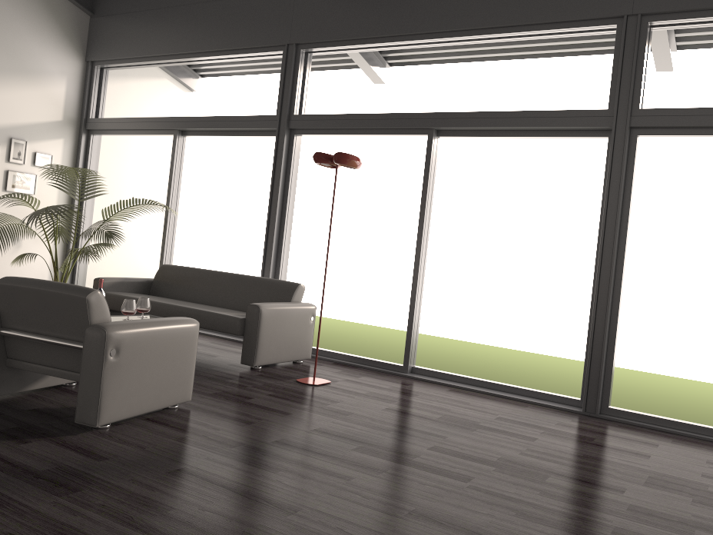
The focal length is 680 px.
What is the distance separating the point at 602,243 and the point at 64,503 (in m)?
4.13

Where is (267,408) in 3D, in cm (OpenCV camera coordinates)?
(-56, 89, 434)

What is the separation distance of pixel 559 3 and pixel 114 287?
4.79 metres

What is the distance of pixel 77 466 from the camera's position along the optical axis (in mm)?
2944

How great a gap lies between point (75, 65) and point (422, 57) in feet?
14.0

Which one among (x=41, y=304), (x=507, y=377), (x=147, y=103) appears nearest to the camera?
(x=41, y=304)

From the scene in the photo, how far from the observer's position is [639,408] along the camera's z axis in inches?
226

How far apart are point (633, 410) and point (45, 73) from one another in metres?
7.34

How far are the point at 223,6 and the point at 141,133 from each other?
5.94 ft

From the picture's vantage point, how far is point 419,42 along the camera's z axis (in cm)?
619

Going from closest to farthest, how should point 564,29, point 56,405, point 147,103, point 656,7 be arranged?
point 56,405, point 656,7, point 564,29, point 147,103

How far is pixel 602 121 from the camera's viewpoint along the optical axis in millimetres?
5266

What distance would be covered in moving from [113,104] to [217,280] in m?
3.71

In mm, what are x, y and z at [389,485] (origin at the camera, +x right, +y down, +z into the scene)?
(153, 997, 3145)

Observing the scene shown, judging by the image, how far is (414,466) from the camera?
3462 millimetres

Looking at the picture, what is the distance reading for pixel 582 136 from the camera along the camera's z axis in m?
5.46

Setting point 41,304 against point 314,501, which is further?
point 41,304

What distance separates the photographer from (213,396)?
14.8 feet

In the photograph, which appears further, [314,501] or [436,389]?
[436,389]

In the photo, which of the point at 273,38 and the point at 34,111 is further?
the point at 34,111

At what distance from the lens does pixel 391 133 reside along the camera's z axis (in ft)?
20.6

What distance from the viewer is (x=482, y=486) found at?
10.7ft

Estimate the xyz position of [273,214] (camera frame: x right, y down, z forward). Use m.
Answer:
(-0.84, -0.53, 6.88)
